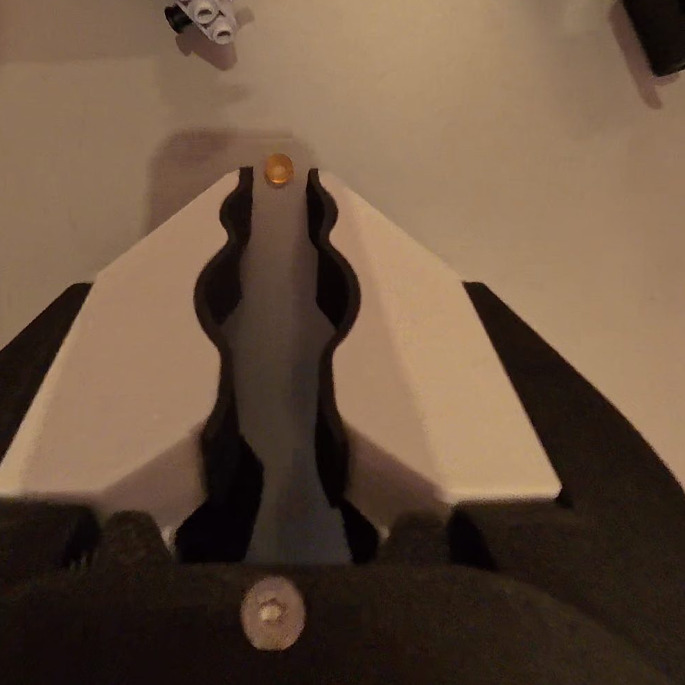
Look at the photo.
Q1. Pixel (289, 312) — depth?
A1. 15.4 centimetres.

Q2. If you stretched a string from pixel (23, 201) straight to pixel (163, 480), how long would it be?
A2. 11.8 centimetres.

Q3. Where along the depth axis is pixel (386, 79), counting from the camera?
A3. 15.0 centimetres.

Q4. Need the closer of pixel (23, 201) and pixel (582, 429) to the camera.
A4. Pixel (582, 429).

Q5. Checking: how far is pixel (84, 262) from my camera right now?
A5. 14.9 centimetres.

